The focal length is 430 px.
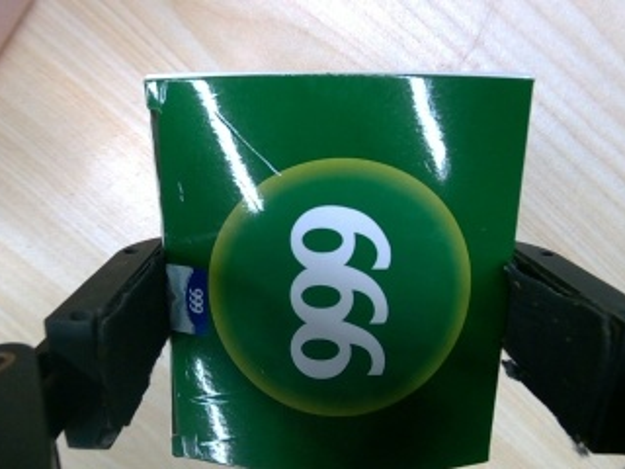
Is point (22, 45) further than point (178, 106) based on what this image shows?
Yes

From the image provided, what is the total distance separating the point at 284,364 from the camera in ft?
0.260

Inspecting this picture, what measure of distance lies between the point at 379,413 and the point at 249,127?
5.8cm

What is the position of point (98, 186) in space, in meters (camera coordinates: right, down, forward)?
(-0.095, -0.021, 0.183)

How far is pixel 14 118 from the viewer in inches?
6.95

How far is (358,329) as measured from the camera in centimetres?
7.8

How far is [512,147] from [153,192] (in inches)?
5.98

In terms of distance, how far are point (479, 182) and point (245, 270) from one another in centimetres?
4.4

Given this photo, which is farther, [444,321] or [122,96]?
[122,96]

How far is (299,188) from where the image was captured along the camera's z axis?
0.074m

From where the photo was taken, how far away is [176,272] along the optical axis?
7.8cm

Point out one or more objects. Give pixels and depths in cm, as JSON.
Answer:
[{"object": "carton", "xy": [334, 294], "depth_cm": 7.7}]

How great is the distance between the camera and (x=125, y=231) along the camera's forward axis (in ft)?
0.616

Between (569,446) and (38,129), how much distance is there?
0.287m

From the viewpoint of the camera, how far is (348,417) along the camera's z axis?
0.082 m

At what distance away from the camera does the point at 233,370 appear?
8.0 cm

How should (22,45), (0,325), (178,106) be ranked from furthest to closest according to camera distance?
(0,325) → (22,45) → (178,106)

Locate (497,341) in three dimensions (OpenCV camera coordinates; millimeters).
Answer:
(35, 20, 83)
